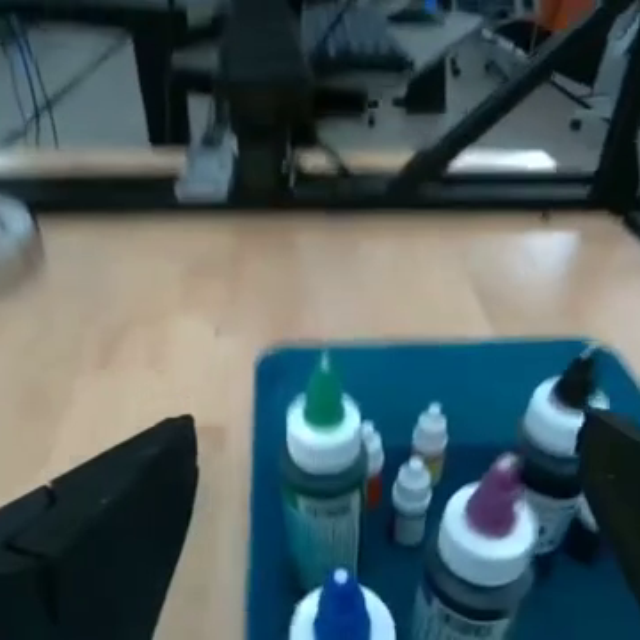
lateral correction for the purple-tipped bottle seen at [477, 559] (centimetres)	3.2 to the right
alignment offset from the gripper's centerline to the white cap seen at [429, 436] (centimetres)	3.5 to the right, then 8.3 down
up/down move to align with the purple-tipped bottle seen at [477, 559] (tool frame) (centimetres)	6.4 down
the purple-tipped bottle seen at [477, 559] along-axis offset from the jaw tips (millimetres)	35
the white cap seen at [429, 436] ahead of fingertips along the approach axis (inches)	5.3
